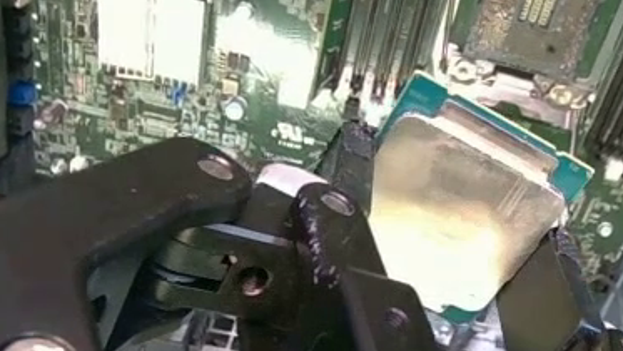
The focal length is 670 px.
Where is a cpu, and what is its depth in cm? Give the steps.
Location: (468, 194)
Endpoints: (373, 159), (534, 251)
Span in the image = √((534 − 373)² + (251 − 159)²) = 185 px
Real span ≈ 4.2 cm
Depth = focal length × real span / span in the image = 670 × 4.2 / 185 = 15.2 cm
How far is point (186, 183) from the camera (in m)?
0.097
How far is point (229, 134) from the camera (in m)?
0.318
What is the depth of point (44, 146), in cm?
32.3
